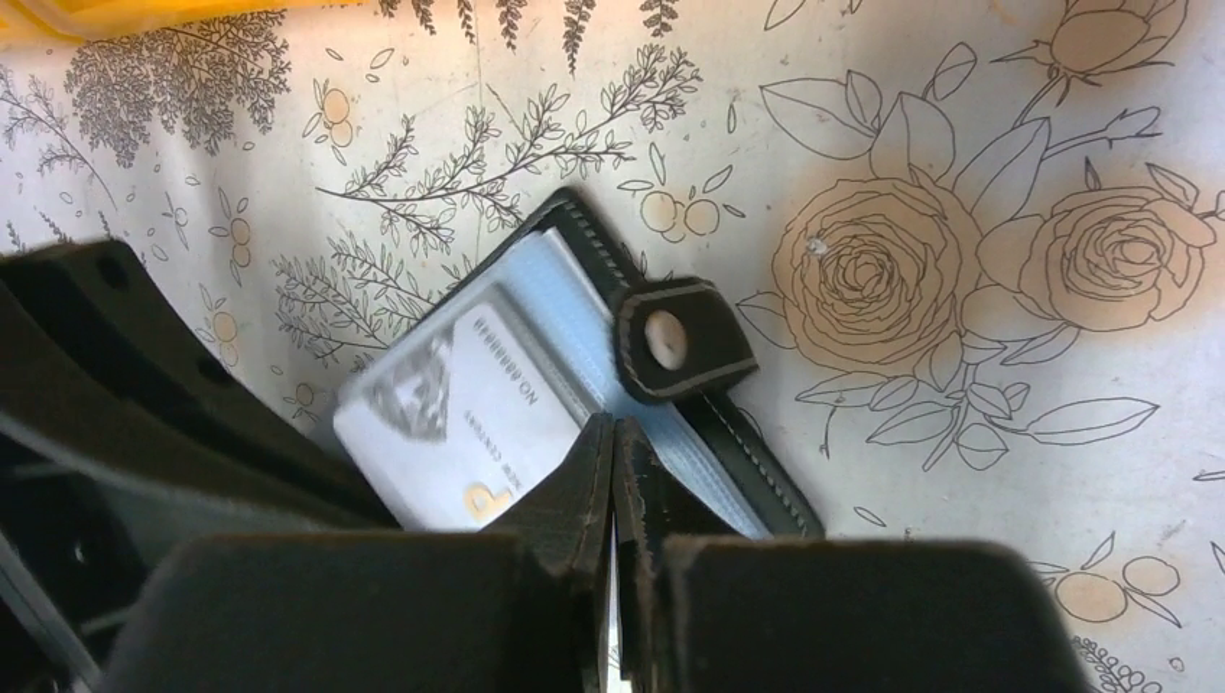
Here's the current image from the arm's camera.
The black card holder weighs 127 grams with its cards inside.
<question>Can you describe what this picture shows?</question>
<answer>A dark gripper reaches toward a black card holder with a snap strap and cards inside, lying on a pale surface printed with flowers and leafy branches.</answer>
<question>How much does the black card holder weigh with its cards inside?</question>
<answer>It weighs 127 grams with its cards inside.</answer>
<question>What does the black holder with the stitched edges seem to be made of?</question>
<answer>Leather or imitation leather.</answer>
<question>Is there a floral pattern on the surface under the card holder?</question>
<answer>Yes, there is.</answer>
<question>Which has more distance from the camera: the object seen at (x=455, y=412) or the snap strap seen at (x=679, y=344)?</question>
<answer>object seen at (x=455, y=412)</answer>
<question>How wide is the snap strap seen at (x=679, y=344) where the fingers would close on it in inches? A rough figure will do. Number only.</question>
<answer>1</answer>
